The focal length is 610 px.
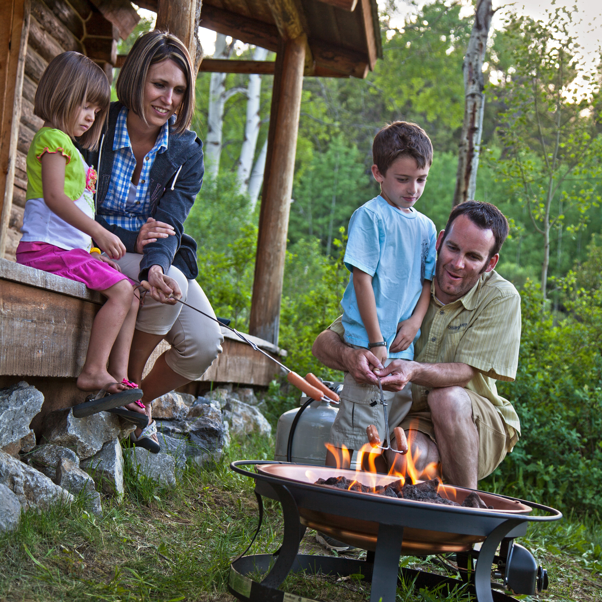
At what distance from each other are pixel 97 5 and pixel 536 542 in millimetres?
5611

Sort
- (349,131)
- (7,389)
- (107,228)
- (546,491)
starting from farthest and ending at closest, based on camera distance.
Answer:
(349,131)
(546,491)
(107,228)
(7,389)

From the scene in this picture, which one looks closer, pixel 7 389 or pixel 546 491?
pixel 7 389

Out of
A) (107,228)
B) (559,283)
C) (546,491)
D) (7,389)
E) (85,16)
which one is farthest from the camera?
(559,283)

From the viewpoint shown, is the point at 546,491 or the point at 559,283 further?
the point at 559,283

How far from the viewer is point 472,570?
222cm

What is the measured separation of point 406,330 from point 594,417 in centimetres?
258

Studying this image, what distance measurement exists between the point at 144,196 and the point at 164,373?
0.82 m

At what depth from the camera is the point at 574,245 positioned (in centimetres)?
2880

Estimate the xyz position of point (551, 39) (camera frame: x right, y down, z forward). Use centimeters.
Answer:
(349, -365, 851)

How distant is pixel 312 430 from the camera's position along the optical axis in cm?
298

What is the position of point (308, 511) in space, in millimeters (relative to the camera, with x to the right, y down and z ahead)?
(22, 631, 1831)

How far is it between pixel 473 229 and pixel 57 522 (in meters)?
1.95

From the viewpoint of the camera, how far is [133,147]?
2715mm

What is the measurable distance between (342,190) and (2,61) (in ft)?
87.0

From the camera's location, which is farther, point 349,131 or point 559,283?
point 349,131

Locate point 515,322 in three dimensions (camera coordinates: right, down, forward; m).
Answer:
(0.90, 0.09, 2.57)

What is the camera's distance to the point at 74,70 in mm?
2484

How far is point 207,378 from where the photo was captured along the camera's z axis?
4.39 metres

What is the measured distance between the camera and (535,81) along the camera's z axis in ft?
30.8

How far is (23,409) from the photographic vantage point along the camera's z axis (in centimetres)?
224

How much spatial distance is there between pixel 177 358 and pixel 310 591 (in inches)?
46.0

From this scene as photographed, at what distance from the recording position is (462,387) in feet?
8.41
